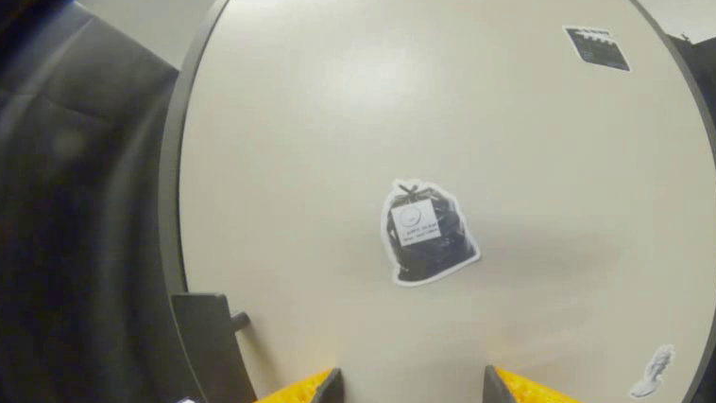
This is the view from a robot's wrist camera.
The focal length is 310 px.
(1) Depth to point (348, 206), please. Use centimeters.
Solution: 14
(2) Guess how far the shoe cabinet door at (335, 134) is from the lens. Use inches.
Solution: 6
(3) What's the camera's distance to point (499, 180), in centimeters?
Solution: 13
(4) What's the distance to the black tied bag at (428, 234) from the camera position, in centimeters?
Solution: 13
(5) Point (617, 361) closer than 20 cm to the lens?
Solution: Yes.
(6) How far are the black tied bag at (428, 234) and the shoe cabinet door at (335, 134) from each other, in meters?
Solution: 0.07
